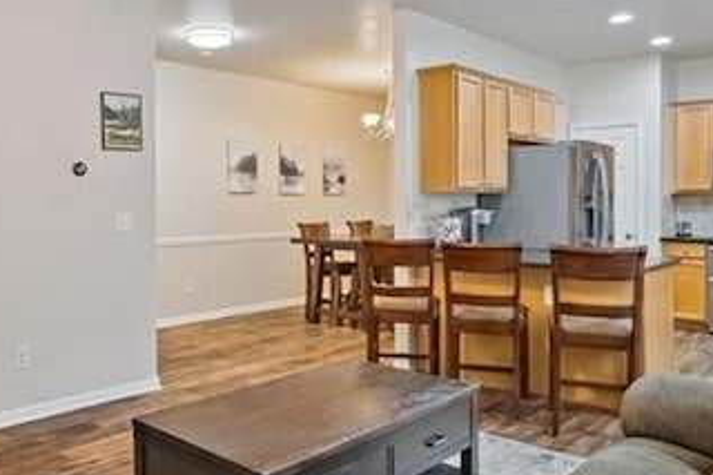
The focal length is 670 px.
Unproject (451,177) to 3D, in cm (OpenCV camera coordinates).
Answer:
(67, -45, 502)

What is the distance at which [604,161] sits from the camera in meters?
6.10

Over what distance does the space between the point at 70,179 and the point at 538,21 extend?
148 inches

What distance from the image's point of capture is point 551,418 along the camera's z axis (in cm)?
386

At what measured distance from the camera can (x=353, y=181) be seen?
358 inches

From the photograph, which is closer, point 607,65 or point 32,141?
point 32,141

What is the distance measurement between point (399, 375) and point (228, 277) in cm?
467

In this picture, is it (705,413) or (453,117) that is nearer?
(705,413)

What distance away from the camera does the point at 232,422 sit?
2.33 m

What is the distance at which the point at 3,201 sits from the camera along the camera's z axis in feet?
11.9

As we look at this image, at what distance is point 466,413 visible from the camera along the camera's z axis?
2808mm

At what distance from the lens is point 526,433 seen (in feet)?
12.4

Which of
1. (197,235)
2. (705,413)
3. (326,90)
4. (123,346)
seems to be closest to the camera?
(705,413)

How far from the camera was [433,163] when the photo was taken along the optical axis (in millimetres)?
5117

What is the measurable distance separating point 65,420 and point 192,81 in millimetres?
4087

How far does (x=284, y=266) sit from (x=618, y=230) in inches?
142

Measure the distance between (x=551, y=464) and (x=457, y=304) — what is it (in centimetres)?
102

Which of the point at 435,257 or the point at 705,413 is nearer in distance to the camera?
the point at 705,413

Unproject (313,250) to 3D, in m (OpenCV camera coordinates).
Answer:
(-0.47, 0.13, 6.94)

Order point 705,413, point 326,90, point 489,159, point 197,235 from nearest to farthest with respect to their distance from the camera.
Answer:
point 705,413, point 489,159, point 197,235, point 326,90

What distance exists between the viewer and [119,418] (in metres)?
3.85

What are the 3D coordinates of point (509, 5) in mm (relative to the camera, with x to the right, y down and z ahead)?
(1085, -1687, 4957)

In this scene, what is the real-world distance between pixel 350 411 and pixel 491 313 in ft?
5.86
